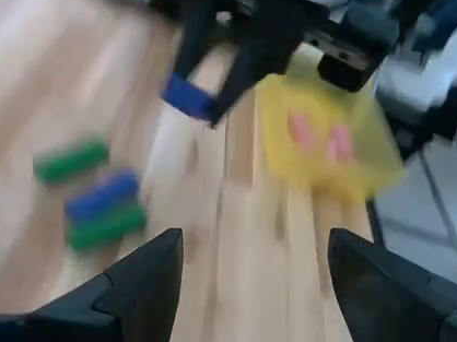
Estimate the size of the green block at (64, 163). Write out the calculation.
Actual size ≈ 7.3 cm
Edge pixels: (36, 173), (108, 149)
Size in the image = sqrt((108 - 36)^2 + (173 - 149)^2) = 76 px
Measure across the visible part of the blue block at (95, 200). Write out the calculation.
Actual size ≈ 7.5 cm
Edge pixels: (68, 215), (137, 179)
Size in the image = sqrt((137 - 68)^2 + (215 - 179)^2) = 78 px
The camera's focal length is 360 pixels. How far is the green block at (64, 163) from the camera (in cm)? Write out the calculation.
Distance from the camera = focal length * actual size / size in the image = 360 * 7.3 / 76 = 34.6 cm
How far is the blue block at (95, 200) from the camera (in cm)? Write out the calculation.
Distance from the camera = focal length * actual size / size in the image = 360 * 7.5 / 78 = 34.6 cm
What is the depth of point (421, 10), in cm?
55.2
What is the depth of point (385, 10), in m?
0.57
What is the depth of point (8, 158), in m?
0.34
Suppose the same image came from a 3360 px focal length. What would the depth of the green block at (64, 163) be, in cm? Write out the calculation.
Distance from the camera = focal length * actual size / size in the image = 3360 * 7.3 / 76 = 322.7 cm
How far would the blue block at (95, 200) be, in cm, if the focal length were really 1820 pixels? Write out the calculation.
Distance from the camera = focal length * actual size / size in the image = 1820 * 7.5 / 78 = 175.0 cm
